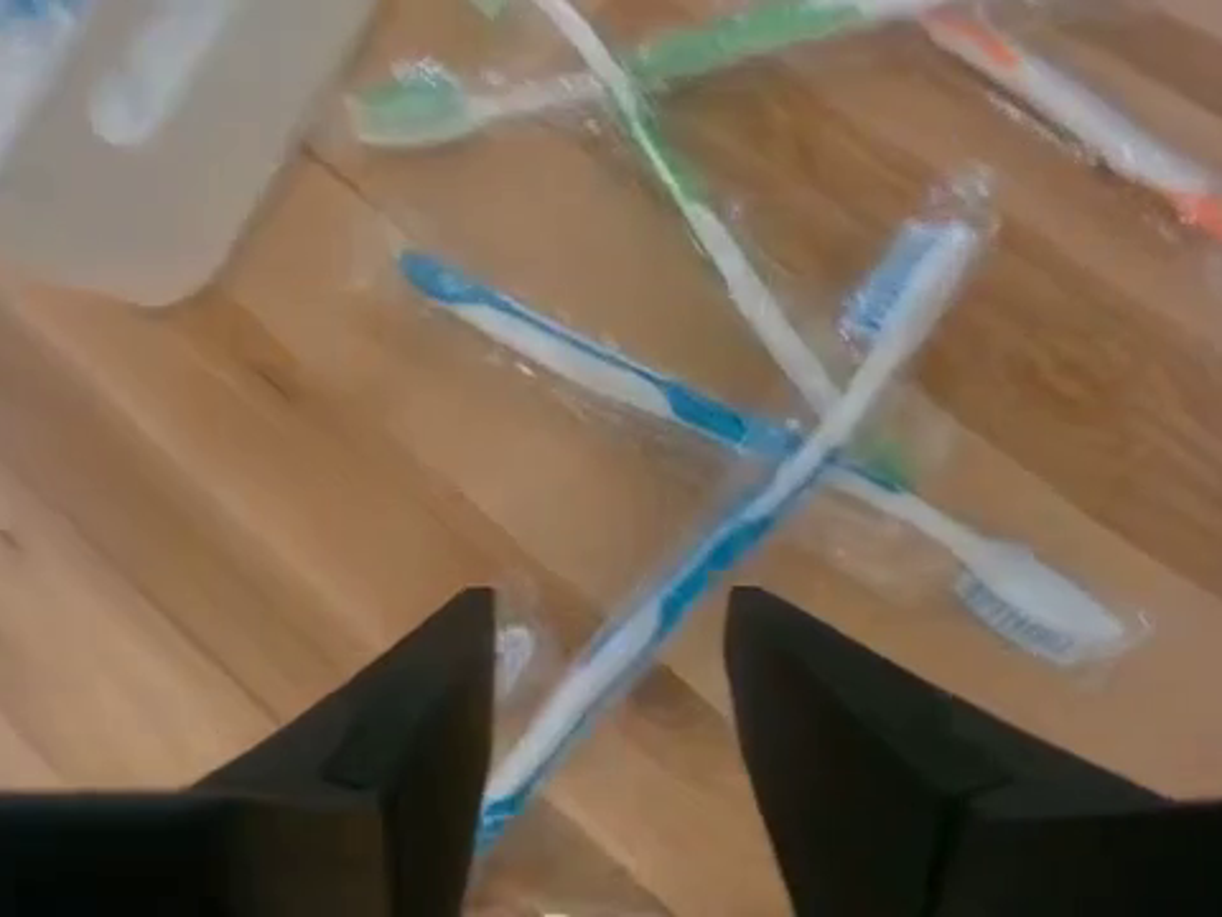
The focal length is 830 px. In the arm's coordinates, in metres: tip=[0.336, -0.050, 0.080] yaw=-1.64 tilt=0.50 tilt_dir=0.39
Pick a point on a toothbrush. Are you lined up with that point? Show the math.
Toothbrush: at (1029, 77)
Spot straight below the gripper: (683, 584)
Gap right in the picture ≈ 0.082 m
Gap up in the picture ≈ 0.118 m
Picture right, in the arm's axes = (cos(yaw), sin(yaw)) = (cos(-1.64), sin(-1.64)) = (-0.069, -0.998)
Picture up, in the arm's axes = (-sin(yaw), cos(yaw)) = (0.998, -0.069)
Move = gap right × picture right + gap up × picture up = 0.082 × (-0.069, -0.998) + 0.118 × (0.998, -0.069) = (0.112, -0.090) m
Goal = tip + move = (0.336, -0.050) + (0.112, -0.090) = (0.448, -0.140) m
Distance to move = √(0.112² + (-0.090)²) = 0.144 m
Lined up (within 0.02 m)? 0.144 ≥ 0.02, so no
